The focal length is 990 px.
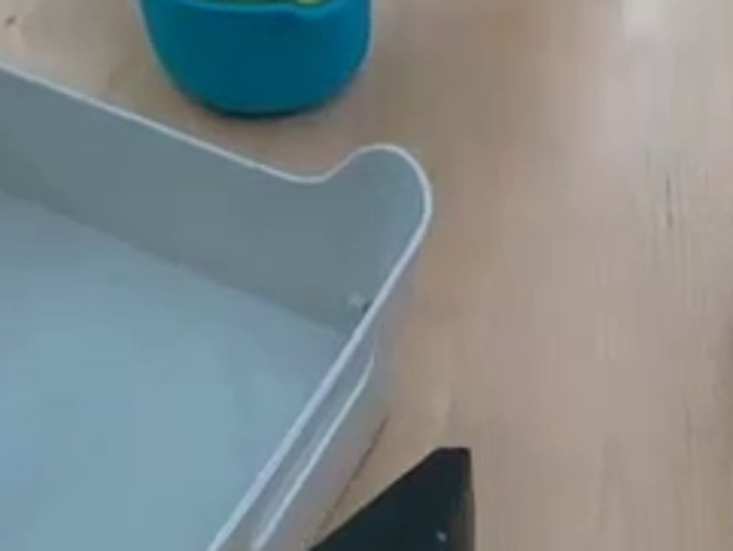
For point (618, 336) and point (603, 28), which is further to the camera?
point (603, 28)

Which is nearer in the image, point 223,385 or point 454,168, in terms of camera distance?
point 223,385

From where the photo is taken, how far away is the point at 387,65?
1.273 feet

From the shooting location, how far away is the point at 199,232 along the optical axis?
0.30m

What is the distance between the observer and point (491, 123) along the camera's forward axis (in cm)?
36.6

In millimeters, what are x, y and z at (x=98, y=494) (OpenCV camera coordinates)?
(-69, 58, 268)

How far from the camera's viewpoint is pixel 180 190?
293mm

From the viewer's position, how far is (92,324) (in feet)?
1.00

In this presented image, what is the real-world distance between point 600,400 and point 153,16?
7.63 inches

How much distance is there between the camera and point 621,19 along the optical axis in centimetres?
40.8

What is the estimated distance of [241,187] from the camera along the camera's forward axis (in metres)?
0.28

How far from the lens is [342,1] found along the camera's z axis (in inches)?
13.07

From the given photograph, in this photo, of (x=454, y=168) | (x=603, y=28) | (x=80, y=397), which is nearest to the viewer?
(x=80, y=397)

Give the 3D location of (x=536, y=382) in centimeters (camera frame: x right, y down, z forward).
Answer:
(5.1, 3.2, 29.1)

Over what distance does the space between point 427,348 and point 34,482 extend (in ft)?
0.37

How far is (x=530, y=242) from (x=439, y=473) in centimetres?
23.8

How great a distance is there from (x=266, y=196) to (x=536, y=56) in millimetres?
163

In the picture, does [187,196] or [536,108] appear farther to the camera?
[536,108]

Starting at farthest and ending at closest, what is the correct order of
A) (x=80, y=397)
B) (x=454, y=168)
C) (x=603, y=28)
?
(x=603, y=28), (x=454, y=168), (x=80, y=397)

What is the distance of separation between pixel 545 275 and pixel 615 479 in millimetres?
78

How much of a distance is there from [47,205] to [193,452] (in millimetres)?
105

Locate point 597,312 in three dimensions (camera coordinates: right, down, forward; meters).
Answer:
(0.074, 0.012, 0.309)

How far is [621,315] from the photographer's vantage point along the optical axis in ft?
1.01
